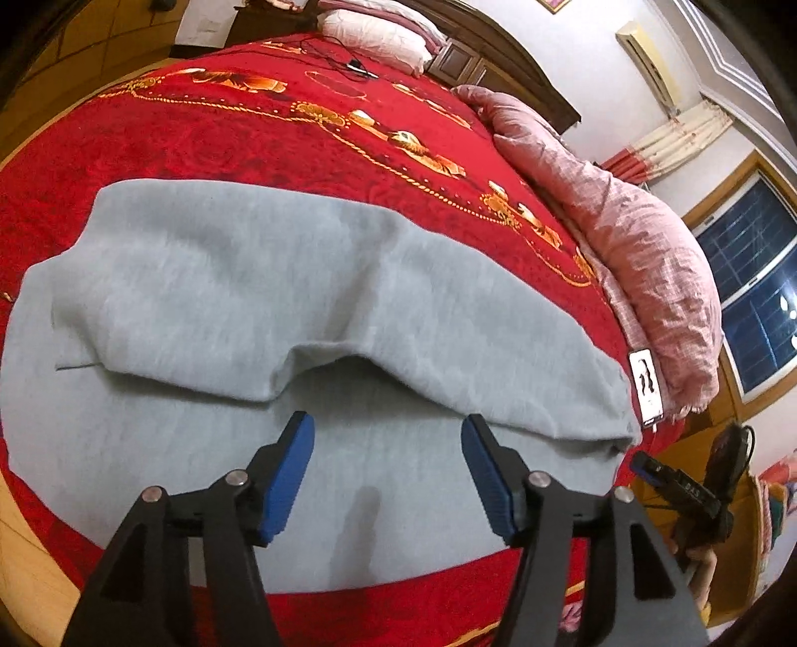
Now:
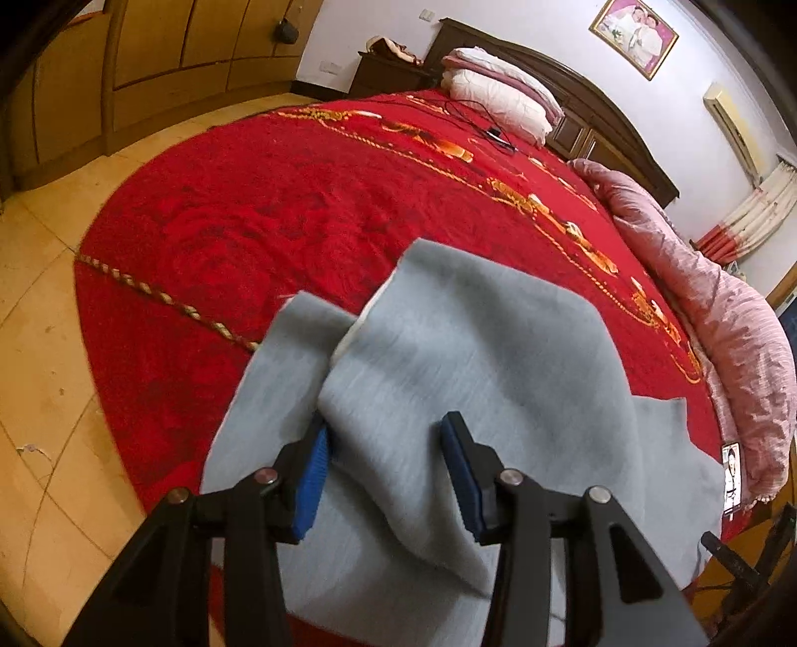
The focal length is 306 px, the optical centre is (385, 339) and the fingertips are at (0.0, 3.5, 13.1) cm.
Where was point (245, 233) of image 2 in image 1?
[27, 220]
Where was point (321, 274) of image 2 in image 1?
[65, 237]
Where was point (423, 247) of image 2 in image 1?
[113, 188]
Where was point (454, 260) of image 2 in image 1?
[134, 190]
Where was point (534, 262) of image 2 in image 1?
[302, 168]
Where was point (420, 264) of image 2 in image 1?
[102, 205]
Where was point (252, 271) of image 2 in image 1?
[28, 249]
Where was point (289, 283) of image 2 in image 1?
[45, 252]
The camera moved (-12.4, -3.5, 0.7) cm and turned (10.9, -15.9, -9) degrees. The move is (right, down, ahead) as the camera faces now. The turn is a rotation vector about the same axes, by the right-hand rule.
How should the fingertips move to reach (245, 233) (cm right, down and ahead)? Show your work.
In image 1: (27, 220)
Lens distortion: too large to triangulate
Depth ≈ 15.3 cm
Right of the camera ≈ -7.9 cm
Down from the camera ≈ -6.0 cm
From the fingertips = (right, down, depth) - fingertips = (-7.9, -6.0, 15.3) - (0.0, 3.5, 13.1) = (-7.9, -9.5, 2.2) cm
Would the fingertips close on that exact spot? no
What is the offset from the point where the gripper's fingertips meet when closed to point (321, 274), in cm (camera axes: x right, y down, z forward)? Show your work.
In image 1: (65, 237)
Lens distortion: too large to triangulate
Depth ≈ 15.7 cm
Right of the camera = (x - centre x) × depth / focal length = (321 - 385) × 15.7 / 306 = -3.3 cm
Down from the camera = (y - centre y) × depth / focal length = (274 - 339) × 15.7 / 306 = -3.3 cm
From the fingertips = (right, down, depth) - fingertips = (-3.3, -3.3, 15.7) - (0.0, 3.5, 13.1) = (-3.3, -6.8, 2.6) cm
Would the fingertips close on that exact spot? no
